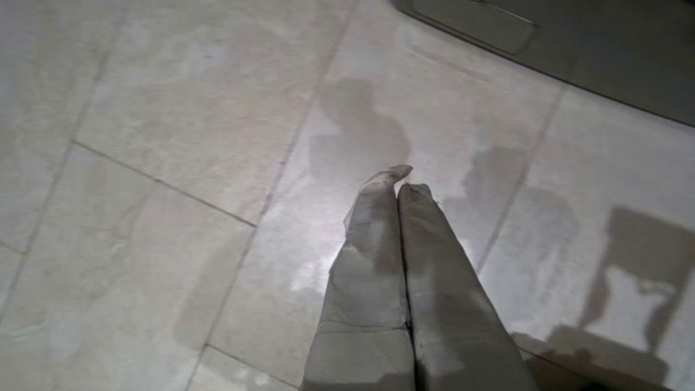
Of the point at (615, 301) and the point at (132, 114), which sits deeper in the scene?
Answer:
the point at (132, 114)
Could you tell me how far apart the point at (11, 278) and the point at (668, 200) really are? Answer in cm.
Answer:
118.6 centimetres
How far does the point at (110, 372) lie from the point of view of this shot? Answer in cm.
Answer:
87.1 centimetres
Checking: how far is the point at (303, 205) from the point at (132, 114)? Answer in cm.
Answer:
37.6 centimetres
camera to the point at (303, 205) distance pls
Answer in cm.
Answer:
81.3 centimetres
